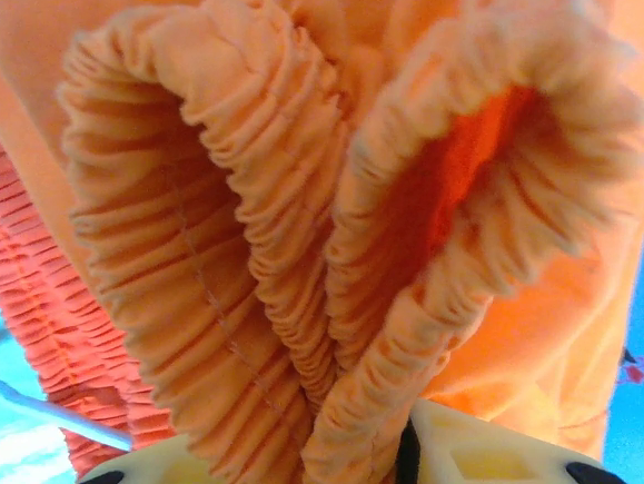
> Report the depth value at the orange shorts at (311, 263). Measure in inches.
I'd estimate 3 in.
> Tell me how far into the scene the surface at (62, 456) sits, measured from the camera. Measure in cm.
It's roughly 18 cm from the lens.
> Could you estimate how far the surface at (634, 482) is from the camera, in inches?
Looks like 13 in.
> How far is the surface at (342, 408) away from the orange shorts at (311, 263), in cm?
Around 2 cm, point to point.
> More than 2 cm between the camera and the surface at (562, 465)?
Yes
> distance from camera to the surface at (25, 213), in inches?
It's about 5 in away.
